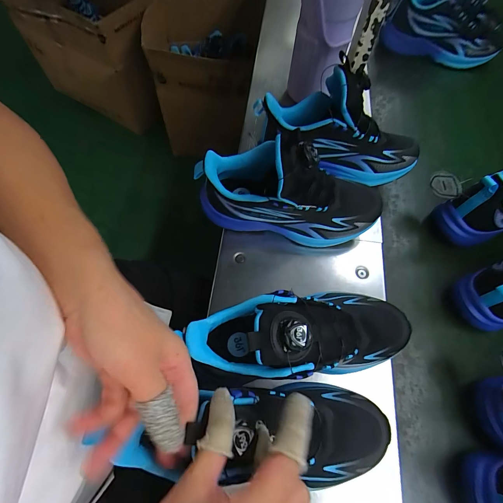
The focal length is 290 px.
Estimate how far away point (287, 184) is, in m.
0.332
